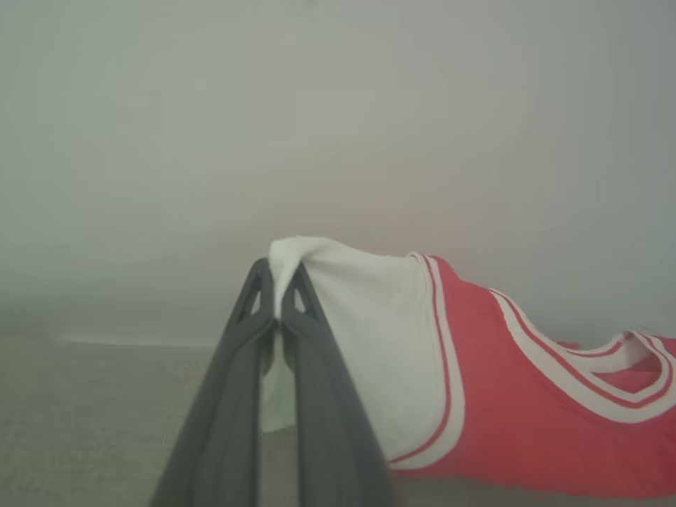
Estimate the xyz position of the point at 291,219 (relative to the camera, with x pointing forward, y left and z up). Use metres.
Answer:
(0.367, 0.051, 0.037)

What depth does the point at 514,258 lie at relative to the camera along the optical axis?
46.5 cm

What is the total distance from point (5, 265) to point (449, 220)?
50.4 cm

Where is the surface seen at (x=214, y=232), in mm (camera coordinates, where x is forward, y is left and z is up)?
(358, 134, 23)

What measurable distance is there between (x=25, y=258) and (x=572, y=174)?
614mm

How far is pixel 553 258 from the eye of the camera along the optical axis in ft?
1.571

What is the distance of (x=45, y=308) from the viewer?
37.4 cm

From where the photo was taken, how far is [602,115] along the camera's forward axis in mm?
373

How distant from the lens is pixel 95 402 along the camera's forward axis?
0.214 meters

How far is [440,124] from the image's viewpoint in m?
0.342

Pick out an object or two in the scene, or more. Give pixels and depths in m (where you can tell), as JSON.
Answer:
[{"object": "white sleeve", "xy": [367, 338]}, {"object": "plain pale wall", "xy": [127, 140], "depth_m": 0.288}]

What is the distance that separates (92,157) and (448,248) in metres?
0.395

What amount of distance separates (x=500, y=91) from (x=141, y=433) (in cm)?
40.8

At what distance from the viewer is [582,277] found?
512mm

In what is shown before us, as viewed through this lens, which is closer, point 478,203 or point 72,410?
point 72,410

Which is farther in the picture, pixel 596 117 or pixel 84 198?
pixel 596 117

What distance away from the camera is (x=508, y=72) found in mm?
327
